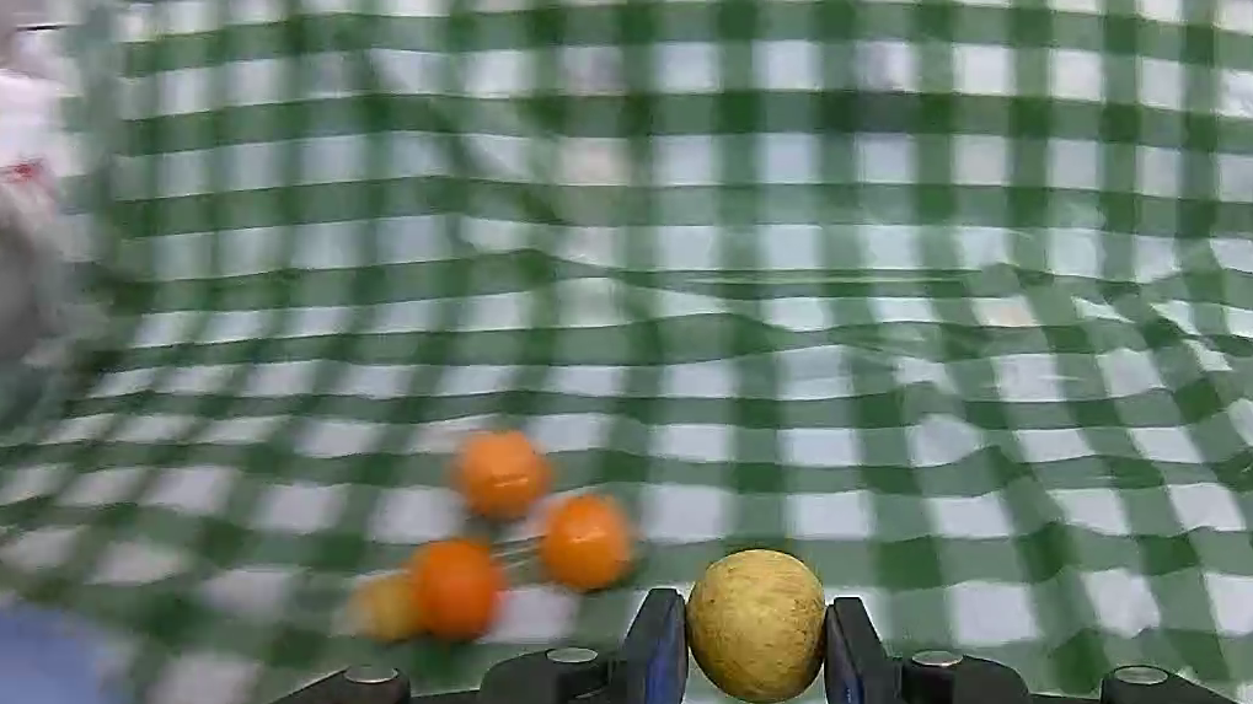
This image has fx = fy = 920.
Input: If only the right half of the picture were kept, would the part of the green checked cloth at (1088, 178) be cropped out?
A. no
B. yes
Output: A
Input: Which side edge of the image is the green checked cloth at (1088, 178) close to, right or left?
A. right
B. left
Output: A
